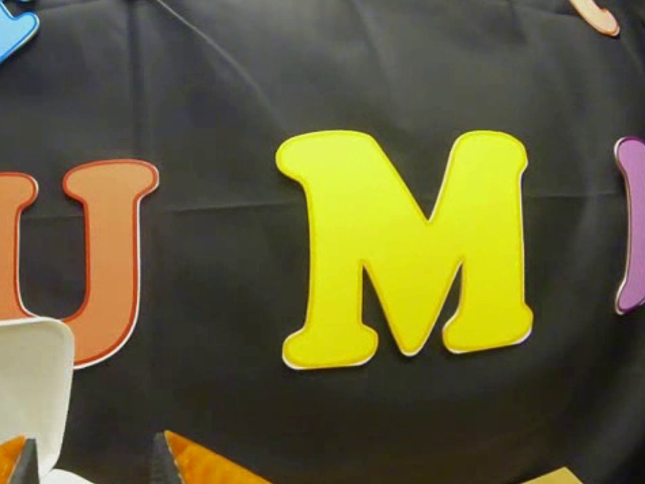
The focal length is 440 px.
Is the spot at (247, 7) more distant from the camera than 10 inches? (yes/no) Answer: yes
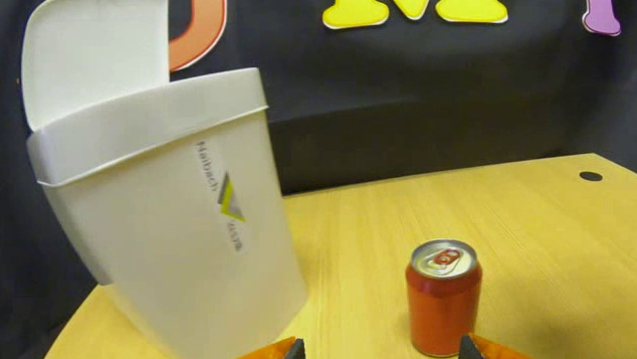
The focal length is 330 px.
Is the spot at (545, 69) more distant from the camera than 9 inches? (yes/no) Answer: yes
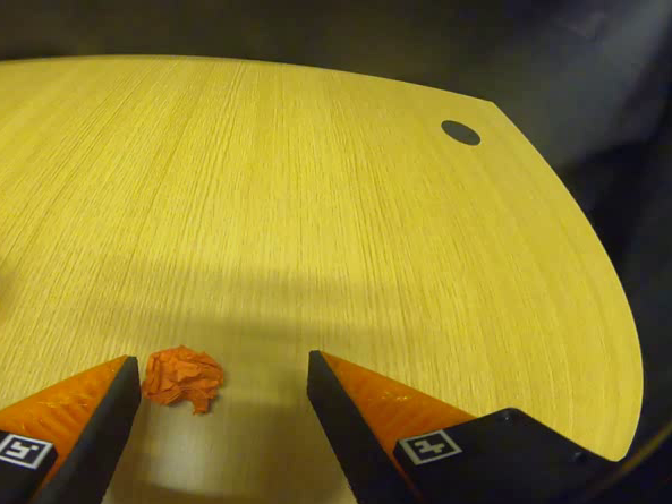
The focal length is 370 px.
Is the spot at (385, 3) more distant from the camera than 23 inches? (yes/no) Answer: no
